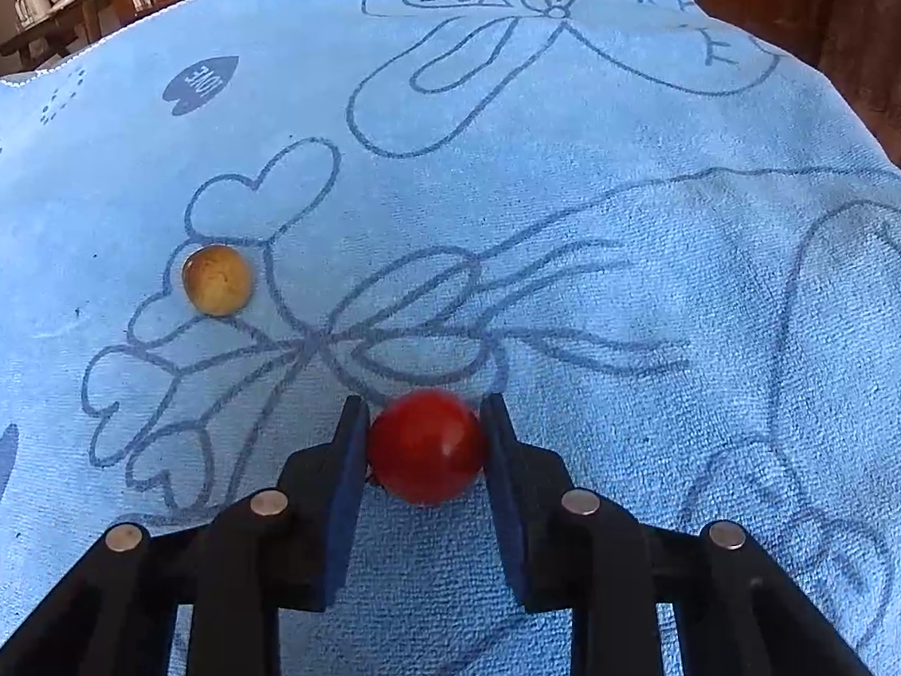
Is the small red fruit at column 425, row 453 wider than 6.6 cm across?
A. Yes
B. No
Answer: B.
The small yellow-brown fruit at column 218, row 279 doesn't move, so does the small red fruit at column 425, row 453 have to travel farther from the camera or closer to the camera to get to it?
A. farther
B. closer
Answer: A.
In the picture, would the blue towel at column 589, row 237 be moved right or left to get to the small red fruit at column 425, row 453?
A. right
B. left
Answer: B.
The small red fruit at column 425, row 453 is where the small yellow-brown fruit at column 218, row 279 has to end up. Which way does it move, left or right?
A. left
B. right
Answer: B.
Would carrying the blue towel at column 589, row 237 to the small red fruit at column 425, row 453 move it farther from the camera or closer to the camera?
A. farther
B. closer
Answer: B.
